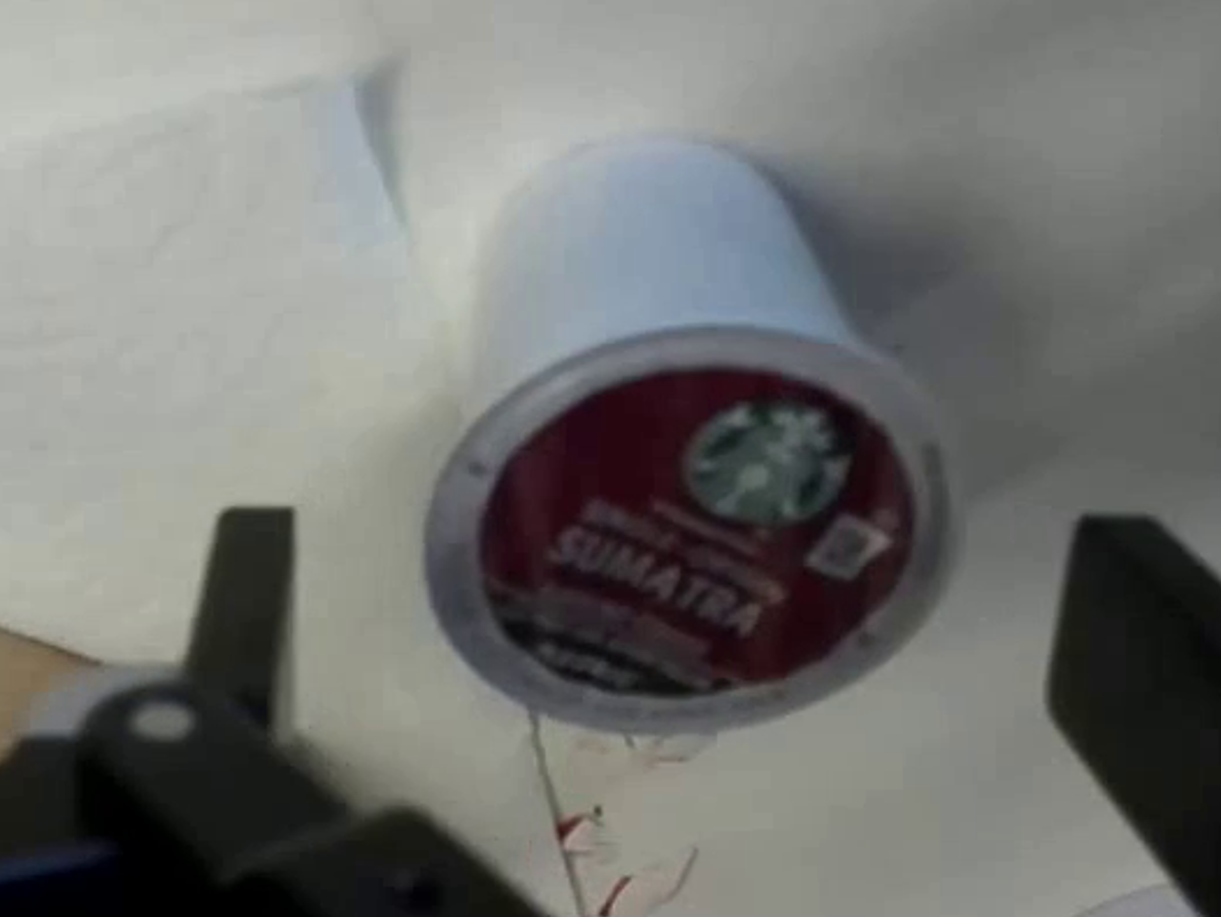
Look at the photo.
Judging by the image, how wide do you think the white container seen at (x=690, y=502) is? 4.4 cm
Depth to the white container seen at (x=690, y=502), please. 15.1 cm
